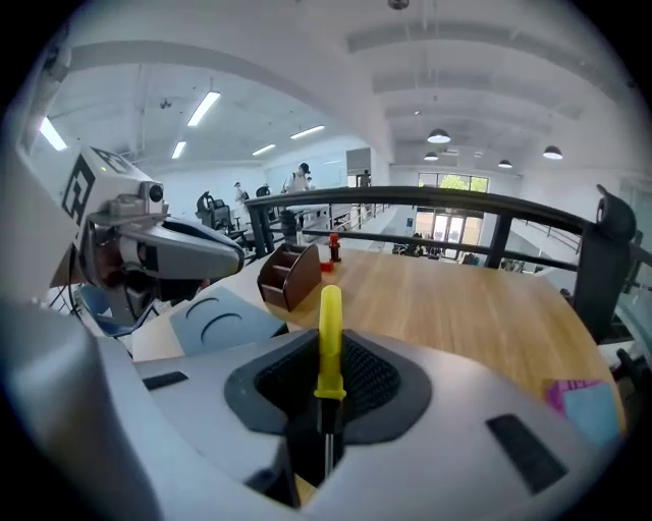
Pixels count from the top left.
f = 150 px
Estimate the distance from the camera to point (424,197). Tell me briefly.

In camera coordinates, point (424,197) has a depth of 54.3 centimetres.

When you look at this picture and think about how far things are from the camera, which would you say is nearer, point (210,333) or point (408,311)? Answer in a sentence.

Of point (210,333) and point (408,311), the lower depth value goes to point (210,333).

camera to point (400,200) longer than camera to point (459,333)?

yes

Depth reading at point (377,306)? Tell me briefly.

The image puts point (377,306) at a depth of 34.7 centimetres.

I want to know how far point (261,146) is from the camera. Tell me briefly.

The scene depth at point (261,146) is 559.5 centimetres.

